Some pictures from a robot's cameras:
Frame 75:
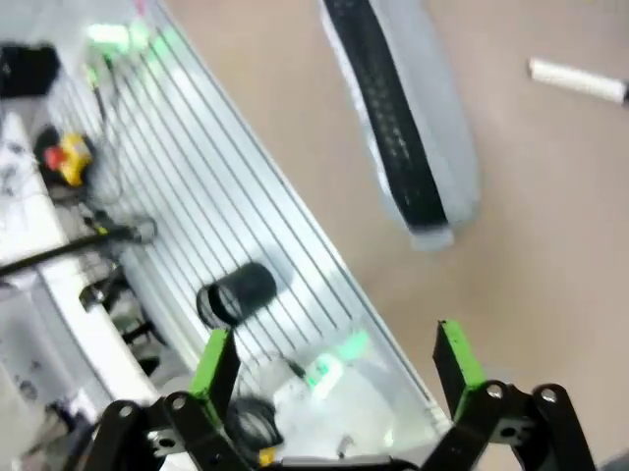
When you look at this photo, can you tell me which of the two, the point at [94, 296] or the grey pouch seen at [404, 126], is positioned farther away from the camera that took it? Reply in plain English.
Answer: Of the point at [94, 296] and the grey pouch seen at [404, 126], the camera is farther from the point at [94, 296].
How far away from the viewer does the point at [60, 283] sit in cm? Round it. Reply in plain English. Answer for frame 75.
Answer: From where the picture was taken, the point at [60, 283] is about 64 cm away.
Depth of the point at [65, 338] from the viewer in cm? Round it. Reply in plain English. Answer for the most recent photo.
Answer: The z-distance from the camera to the point at [65, 338] is 69 cm.
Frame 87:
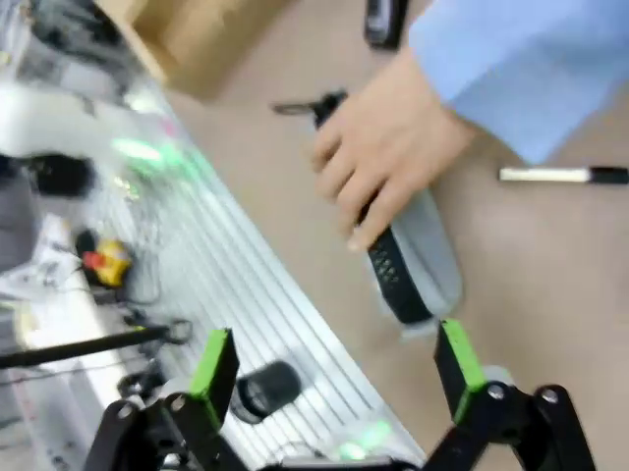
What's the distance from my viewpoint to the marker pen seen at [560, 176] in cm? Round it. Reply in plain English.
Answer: The estimated depth of the marker pen seen at [560, 176] from the camera is 27 cm.
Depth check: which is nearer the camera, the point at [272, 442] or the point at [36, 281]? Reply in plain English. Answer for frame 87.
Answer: Of the two, the point at [272, 442] and the point at [36, 281], the one nearest the camera is the point at [272, 442].
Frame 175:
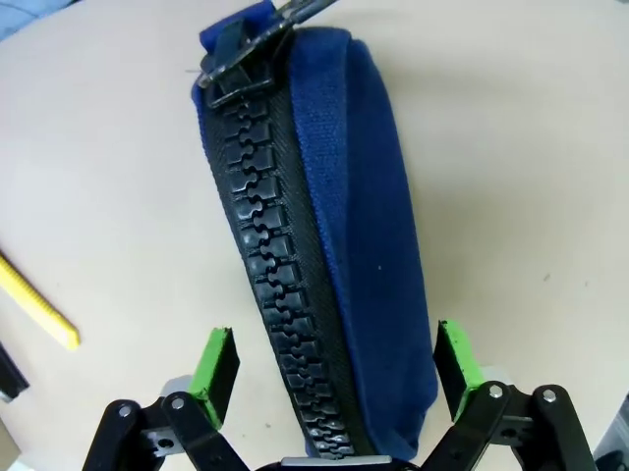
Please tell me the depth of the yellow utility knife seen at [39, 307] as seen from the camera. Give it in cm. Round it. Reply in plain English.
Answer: From where the picture was taken, the yellow utility knife seen at [39, 307] is about 23 cm away.
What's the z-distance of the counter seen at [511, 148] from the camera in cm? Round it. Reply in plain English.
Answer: Relative to the camera, the counter seen at [511, 148] sits at a depth of 16 cm.
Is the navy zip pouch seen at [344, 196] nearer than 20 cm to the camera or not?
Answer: yes
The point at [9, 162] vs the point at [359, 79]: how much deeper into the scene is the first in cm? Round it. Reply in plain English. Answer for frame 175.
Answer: The difference in camera distance, the point at [9, 162] minus the point at [359, 79], is 10 cm.
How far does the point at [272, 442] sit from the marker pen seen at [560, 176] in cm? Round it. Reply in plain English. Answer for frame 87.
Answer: As the crow flies, the marker pen seen at [560, 176] to the point at [272, 442] is 61 cm.
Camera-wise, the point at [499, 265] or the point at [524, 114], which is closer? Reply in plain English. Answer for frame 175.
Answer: The point at [499, 265] and the point at [524, 114] differ in depth, and the closer of them is the point at [524, 114].
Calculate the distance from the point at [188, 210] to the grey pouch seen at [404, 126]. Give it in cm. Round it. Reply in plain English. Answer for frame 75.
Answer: The real-world distance between the point at [188, 210] and the grey pouch seen at [404, 126] is approximately 46 cm.
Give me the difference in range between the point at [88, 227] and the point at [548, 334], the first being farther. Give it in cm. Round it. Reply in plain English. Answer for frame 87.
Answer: The point at [88, 227] sits deeper in the scene than the point at [548, 334], by 58 cm.
